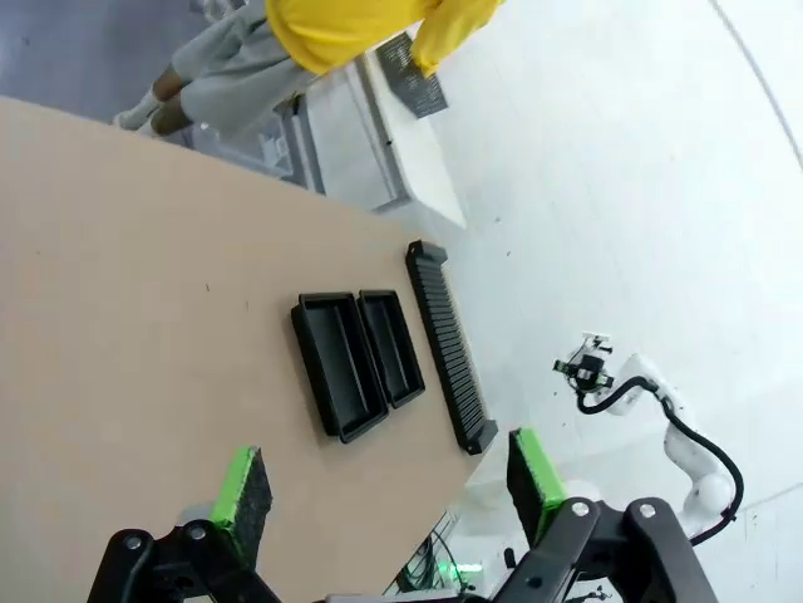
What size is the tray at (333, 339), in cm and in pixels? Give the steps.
True size ≈ 18.9 cm
Edge pixels: (318, 294), (361, 434)
Size in pixels = √((361 − 318)² + (434 − 294)²) = 146 px
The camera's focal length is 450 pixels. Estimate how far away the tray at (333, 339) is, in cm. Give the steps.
Depth = focal length × true size ÷ size in pixels = 450 × 18.9 ÷ 146 = 58.3 cm
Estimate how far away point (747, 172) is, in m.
1.559
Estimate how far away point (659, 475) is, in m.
1.739
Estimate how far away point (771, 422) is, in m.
1.487
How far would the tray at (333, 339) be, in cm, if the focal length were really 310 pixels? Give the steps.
Depth = focal length × true size ÷ size in pixels = 310 × 18.9 ÷ 146 = 40.1 cm
